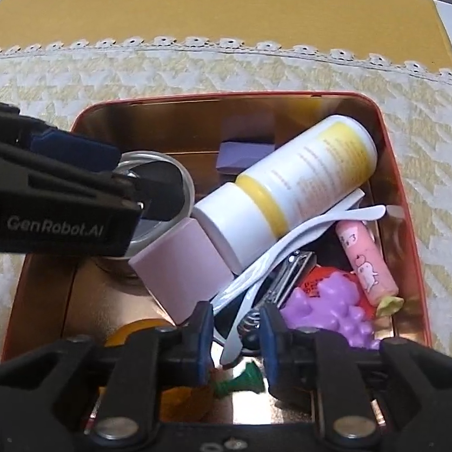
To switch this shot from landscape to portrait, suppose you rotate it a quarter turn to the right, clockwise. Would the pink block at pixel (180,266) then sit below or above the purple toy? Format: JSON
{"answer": "above"}
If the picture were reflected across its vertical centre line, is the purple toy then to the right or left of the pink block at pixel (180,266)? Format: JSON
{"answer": "left"}
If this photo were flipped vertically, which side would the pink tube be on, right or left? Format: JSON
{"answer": "right"}
